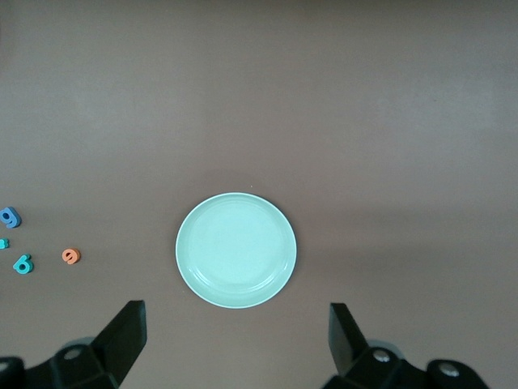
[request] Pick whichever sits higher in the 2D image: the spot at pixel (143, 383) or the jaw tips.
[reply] the jaw tips
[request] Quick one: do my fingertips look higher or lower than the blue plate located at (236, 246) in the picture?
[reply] lower
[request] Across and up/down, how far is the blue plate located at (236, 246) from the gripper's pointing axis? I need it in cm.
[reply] left 2.7cm / down 7.0cm
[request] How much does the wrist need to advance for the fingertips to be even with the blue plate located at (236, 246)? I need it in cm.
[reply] 36.6cm
